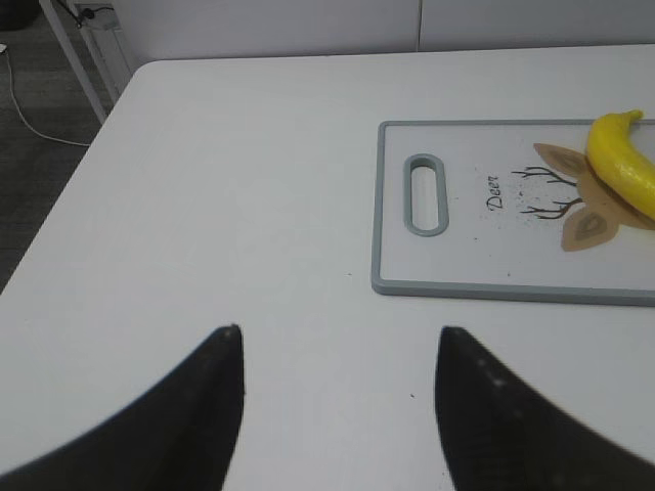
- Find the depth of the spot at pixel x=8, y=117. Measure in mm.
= 1904
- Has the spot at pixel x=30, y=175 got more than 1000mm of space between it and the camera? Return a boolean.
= true
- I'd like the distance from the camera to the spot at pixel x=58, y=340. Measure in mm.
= 411
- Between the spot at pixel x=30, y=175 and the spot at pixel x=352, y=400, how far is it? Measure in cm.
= 166.8
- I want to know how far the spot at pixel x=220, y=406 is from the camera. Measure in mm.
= 99
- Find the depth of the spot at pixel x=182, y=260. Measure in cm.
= 45.8
